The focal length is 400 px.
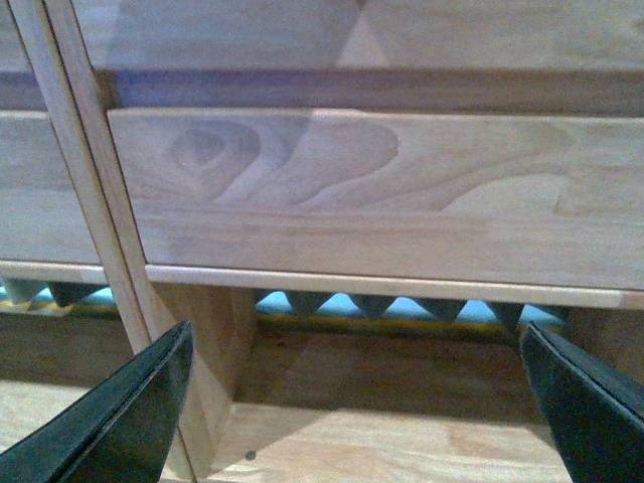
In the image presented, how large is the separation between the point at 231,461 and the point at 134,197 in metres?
0.45

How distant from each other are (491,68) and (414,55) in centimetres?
4.8

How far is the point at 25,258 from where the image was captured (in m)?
0.37

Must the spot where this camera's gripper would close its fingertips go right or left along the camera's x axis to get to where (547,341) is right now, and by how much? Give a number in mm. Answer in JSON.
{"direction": "right", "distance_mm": 44}

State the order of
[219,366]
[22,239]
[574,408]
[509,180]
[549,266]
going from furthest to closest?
[219,366] → [22,239] → [549,266] → [509,180] → [574,408]

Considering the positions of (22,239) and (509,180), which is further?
(22,239)

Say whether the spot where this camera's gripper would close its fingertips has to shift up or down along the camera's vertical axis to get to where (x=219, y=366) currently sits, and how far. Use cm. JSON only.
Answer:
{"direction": "down", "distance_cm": 14.8}

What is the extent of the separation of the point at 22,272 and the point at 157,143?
210 millimetres

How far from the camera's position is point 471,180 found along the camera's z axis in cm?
28.6

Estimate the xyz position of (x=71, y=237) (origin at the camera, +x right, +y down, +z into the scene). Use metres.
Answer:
(-0.220, -0.007, 0.349)

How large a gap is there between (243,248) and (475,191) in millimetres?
188

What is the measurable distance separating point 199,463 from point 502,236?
1.573 feet

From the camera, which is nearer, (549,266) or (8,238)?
(549,266)

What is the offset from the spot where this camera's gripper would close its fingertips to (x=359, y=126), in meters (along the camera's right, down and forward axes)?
(0.018, -0.104, 0.170)

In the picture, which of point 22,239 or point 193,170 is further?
point 22,239

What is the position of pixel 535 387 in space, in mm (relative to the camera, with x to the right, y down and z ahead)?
(51, 34, 96)

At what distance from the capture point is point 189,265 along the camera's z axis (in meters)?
0.35

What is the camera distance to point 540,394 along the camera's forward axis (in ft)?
0.30

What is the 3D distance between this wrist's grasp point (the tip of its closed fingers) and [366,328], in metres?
0.76

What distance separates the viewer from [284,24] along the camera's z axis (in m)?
0.24

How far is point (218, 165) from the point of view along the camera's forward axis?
29.8 centimetres

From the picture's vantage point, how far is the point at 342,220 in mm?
315

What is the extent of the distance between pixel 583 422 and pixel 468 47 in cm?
22.3

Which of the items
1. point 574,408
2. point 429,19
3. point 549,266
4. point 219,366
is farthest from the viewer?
point 219,366

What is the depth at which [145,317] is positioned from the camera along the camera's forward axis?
38.9 cm

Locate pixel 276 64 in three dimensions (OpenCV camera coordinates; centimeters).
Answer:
(-2.9, -11.6, 25.4)

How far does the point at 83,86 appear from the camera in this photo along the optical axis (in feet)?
0.91
